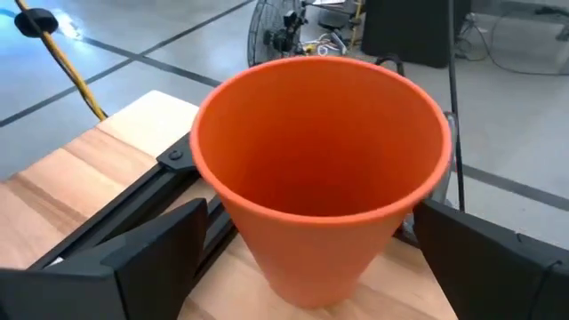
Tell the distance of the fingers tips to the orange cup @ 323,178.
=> 1.8 in
